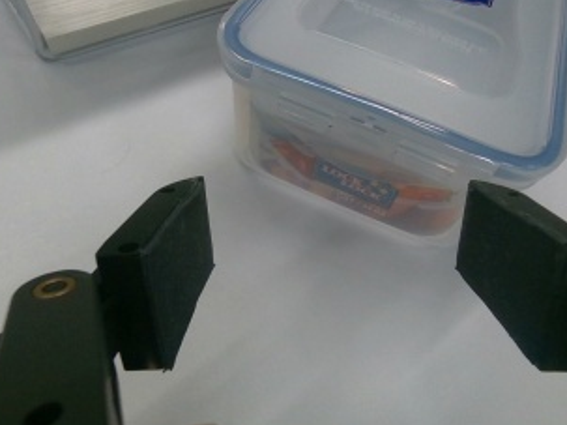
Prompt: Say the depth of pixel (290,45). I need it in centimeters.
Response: Roughly 14.1 centimeters from the viewpoint.

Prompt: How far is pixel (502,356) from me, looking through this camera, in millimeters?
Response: Close to 154 millimeters.

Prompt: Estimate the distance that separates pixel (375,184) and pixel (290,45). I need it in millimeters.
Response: Roughly 62 millimeters in a straight line.

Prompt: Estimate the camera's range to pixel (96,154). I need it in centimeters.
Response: Approximately 18.9 centimeters.

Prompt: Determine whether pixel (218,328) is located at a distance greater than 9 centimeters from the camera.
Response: yep

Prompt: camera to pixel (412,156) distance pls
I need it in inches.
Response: 5.4 inches.

